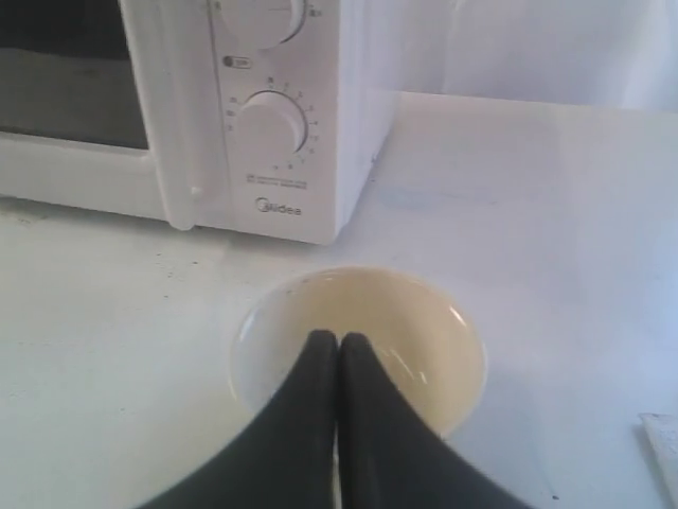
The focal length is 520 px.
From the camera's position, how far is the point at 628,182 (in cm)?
49.8

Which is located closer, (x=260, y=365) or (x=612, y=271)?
(x=260, y=365)

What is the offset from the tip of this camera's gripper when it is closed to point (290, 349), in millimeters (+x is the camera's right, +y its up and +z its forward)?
(-28, -40, 196)

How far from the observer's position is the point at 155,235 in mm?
447

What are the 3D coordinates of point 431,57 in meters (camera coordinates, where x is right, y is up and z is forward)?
(0.131, 0.240, 0.728)

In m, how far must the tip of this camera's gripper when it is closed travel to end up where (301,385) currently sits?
0.03

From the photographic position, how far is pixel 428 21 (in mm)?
702

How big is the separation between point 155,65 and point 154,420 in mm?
211

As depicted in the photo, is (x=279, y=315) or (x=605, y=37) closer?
(x=279, y=315)

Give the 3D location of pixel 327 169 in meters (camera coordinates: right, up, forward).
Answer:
(-0.007, 0.042, 0.358)

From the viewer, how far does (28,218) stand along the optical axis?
0.47m

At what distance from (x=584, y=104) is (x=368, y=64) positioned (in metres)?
0.44

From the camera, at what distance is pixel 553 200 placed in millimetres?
475

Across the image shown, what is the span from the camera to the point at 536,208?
466mm

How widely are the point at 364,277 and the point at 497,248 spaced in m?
0.15

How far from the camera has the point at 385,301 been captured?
1.045 feet

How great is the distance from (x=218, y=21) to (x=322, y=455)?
11.38 inches

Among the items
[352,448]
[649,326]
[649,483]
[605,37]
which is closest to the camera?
[352,448]

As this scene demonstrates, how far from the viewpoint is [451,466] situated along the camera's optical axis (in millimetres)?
70

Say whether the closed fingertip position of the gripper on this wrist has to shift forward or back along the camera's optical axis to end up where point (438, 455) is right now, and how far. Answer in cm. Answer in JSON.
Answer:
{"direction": "back", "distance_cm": 4.8}

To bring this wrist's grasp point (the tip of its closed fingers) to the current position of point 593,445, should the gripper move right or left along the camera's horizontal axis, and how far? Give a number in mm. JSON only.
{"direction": "right", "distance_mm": 134}

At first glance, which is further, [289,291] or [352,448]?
[289,291]

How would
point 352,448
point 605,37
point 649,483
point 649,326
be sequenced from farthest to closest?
1. point 605,37
2. point 649,326
3. point 649,483
4. point 352,448

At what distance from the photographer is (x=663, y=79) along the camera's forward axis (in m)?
0.67

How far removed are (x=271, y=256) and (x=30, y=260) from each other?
193mm

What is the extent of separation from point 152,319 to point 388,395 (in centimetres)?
30.9

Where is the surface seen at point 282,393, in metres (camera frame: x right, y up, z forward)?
(-0.009, -0.027, 0.087)
